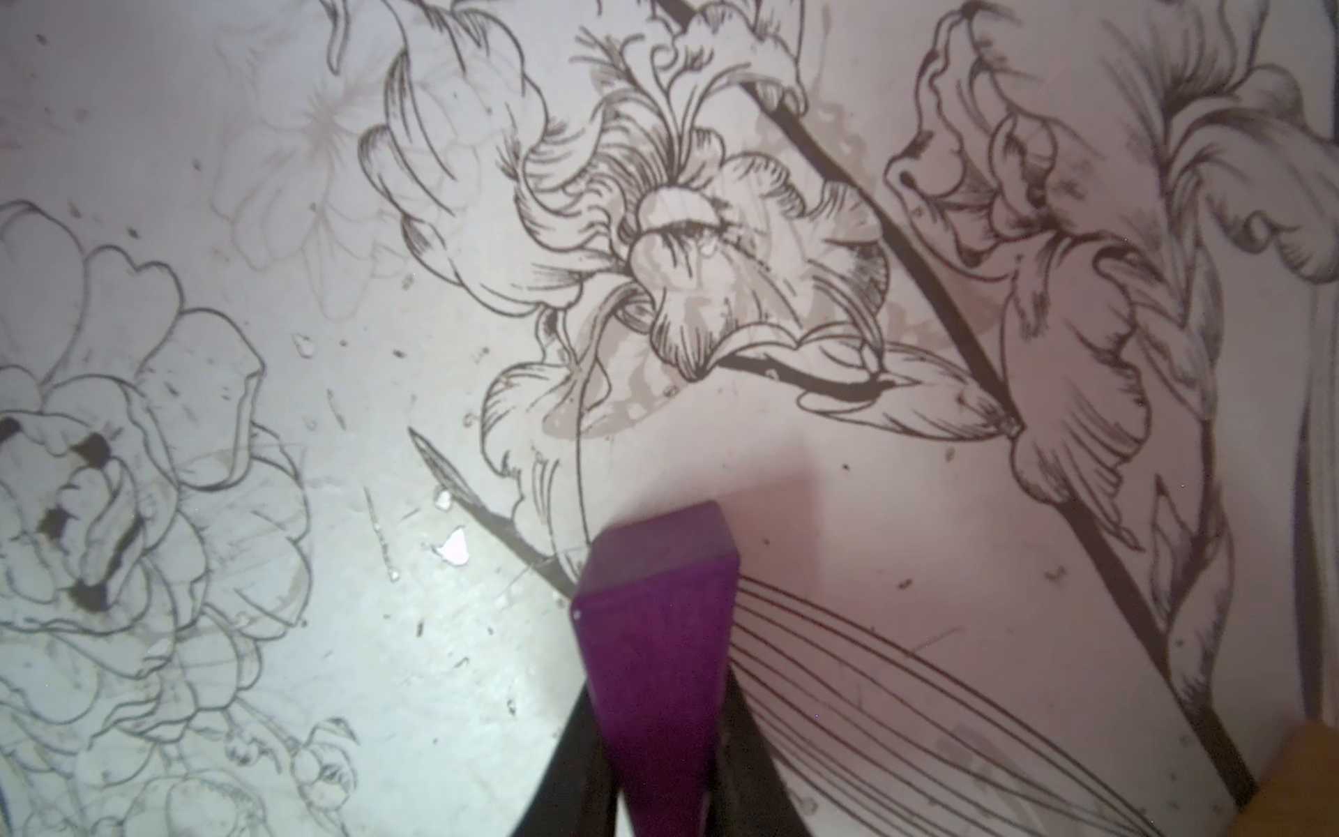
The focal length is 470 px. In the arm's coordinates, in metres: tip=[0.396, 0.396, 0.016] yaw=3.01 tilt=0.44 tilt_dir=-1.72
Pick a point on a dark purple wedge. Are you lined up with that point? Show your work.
Dark purple wedge: at (659, 652)
Spot straight below the gripper: (662, 678)
Error right in the picture ≈ -0.001 m
Error up in the picture ≈ 0.018 m
Picture right, in the arm's axes = (cos(yaw), sin(yaw)) = (cos(3.01), sin(3.01)) = (-0.991, 0.131)
Picture up, in the arm's axes = (-sin(yaw), cos(yaw)) = (-0.131, -0.991)
Move = error right × picture right + error up × picture up = -0.001 × (-0.991, 0.131) + 0.018 × (-0.131, -0.991) = (-0.001, -0.018) m
Goal = tip + move = (0.396, 0.396) + (-0.001, -0.018) = (0.395, 0.378) m
Length of the move = √((-0.001)² + (-0.018)²) = 0.018 m
Lined up (within 0.02 m)? 0.018 < 0.02, so yes
